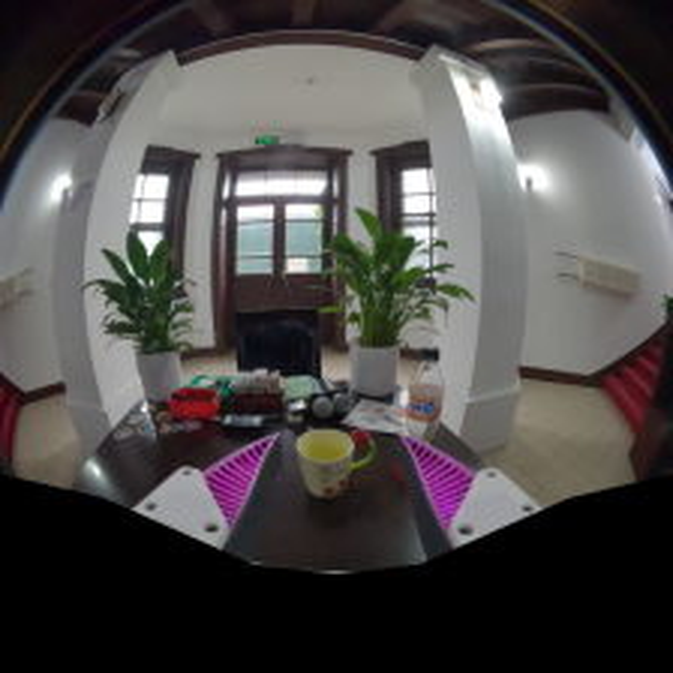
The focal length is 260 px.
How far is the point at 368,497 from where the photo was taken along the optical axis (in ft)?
1.267

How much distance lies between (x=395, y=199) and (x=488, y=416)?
327.6 cm

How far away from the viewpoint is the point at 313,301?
4.059 m

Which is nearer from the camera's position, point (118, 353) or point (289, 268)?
point (118, 353)

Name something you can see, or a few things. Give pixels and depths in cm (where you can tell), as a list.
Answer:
- dark counter (316, 527): 31.9 cm
- doorway (280, 235): 374.5 cm
- yellow cup (328, 458)

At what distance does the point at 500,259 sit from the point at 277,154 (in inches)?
130.80

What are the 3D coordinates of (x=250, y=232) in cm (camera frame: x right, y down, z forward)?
(-134.4, -157.3, 367.4)

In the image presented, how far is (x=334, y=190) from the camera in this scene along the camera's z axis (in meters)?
3.476

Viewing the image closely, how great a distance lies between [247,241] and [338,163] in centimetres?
180.7

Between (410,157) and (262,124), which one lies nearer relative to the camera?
(262,124)

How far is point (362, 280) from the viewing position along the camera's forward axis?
2.544 ft

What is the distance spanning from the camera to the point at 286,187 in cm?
356.8

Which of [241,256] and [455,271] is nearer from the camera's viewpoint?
[455,271]

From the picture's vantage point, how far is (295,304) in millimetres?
4025

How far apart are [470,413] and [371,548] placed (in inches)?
49.09

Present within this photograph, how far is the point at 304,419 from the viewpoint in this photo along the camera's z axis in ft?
2.165

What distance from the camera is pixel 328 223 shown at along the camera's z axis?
3755 millimetres

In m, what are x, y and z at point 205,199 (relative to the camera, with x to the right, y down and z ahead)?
(-1.890, -1.931, 3.029)
